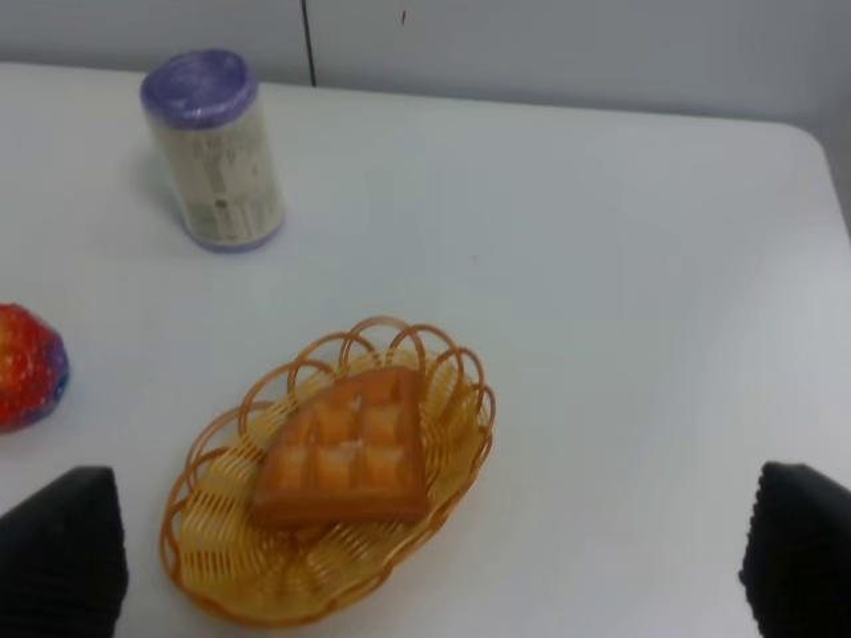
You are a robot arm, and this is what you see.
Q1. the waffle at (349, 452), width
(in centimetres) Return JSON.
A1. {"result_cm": 7.2}

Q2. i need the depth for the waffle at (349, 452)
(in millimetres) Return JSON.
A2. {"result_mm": 381}

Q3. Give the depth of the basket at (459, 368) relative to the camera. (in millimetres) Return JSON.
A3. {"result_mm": 422}

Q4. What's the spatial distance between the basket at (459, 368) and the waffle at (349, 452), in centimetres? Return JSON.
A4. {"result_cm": 7.7}

